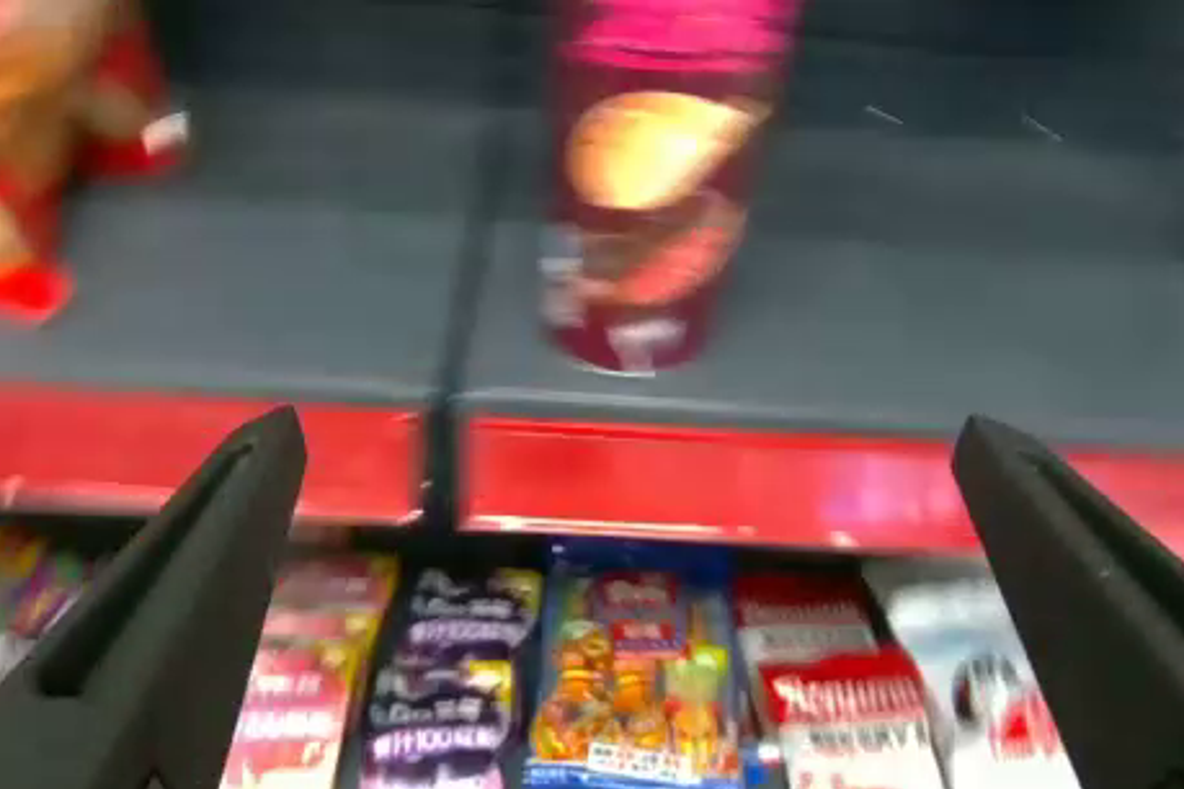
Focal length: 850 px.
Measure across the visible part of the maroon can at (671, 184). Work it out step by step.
Real size ≈ 6.4 cm
Opposite edges: (555, 177), (748, 189)
Size in pixels = √((748 - 555)² + (189 - 177)²) = 193 px
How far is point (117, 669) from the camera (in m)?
0.08
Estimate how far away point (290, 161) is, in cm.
43.8
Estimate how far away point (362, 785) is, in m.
0.60
